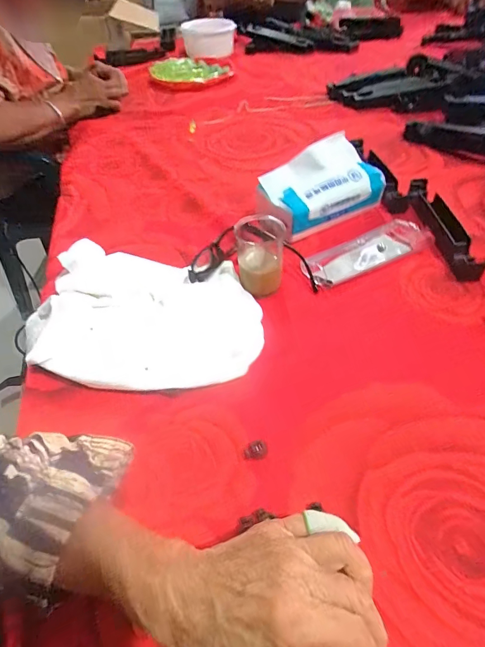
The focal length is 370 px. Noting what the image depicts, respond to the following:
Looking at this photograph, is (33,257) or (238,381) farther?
(33,257)

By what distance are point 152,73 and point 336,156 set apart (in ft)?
2.335

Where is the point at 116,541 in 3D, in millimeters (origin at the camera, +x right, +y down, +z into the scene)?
(-79, 137, 233)

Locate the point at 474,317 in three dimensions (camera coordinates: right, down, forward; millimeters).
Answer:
(244, -7, 391)

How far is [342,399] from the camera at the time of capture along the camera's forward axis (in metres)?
0.341

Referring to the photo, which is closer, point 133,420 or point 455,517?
point 455,517

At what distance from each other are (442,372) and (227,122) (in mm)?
678

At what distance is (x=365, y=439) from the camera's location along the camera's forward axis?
31.4 centimetres

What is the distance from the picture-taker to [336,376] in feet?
1.174

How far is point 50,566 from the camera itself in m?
0.227

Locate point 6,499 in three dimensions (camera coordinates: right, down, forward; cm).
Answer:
(-15.5, 11.6, 24.5)

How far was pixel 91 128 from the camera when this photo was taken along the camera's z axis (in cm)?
77.8

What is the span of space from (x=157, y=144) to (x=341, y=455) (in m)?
0.696

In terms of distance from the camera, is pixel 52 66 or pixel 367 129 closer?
pixel 367 129

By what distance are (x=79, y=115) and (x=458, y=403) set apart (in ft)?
2.851

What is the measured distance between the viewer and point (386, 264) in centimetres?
44.8

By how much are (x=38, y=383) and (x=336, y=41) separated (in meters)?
1.199

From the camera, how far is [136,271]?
43.7 cm

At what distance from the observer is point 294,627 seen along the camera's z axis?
0.183m

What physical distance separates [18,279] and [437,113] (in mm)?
1071

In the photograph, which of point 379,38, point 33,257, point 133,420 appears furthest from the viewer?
point 379,38

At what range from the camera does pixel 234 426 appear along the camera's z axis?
327mm

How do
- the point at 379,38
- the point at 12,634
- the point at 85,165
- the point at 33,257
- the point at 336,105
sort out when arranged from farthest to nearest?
the point at 379,38 → the point at 33,257 → the point at 336,105 → the point at 85,165 → the point at 12,634
